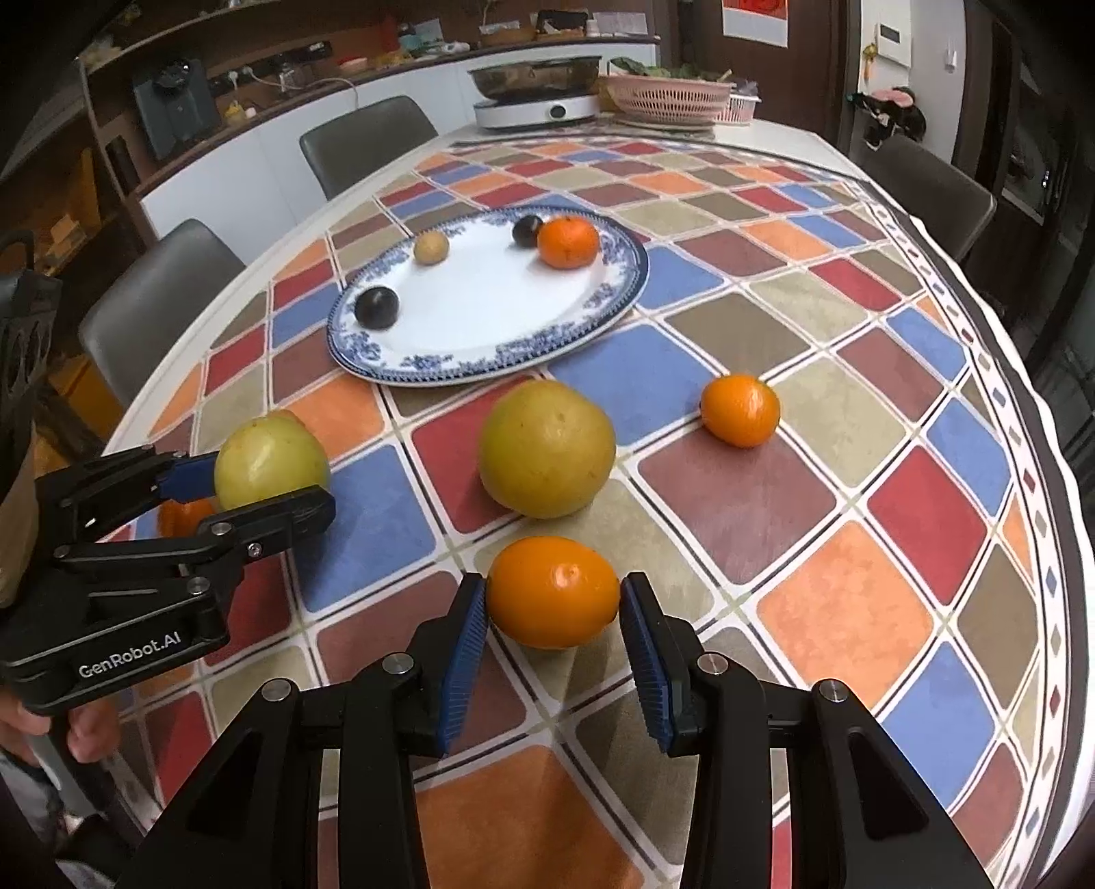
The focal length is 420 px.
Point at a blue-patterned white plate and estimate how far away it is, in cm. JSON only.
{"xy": [484, 313], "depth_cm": 24.3}
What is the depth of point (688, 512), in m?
0.16
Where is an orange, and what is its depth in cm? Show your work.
Location: (553, 593)
Edge pixels: (486, 592), (619, 592)
Apparent size = 619 - 486 = 133 px
Real size ~ 3.6 cm
Depth = focal length * real size / apparent size = 420 * 3.6 / 133 = 11.4 cm
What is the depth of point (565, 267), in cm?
25.6
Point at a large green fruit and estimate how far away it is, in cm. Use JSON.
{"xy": [272, 455], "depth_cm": 12.4}
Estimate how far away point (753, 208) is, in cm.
32.0
